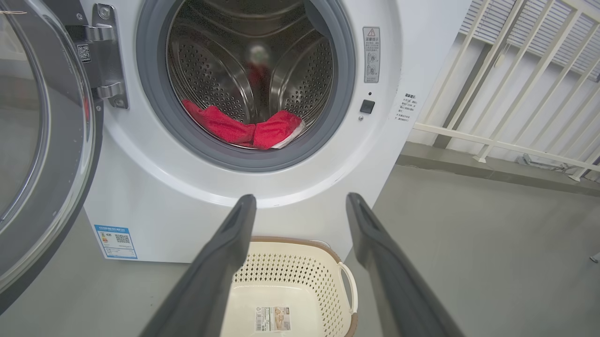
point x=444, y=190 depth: 134.1 centimetres
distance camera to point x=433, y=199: 122.4 centimetres
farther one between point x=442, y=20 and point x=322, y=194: point x=322, y=194
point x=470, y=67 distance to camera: 126.4 centimetres
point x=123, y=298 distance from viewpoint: 45.7 centimetres
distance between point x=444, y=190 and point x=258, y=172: 128.1 centimetres
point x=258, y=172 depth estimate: 46.9 centimetres
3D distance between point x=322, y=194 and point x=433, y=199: 100.2 centimetres
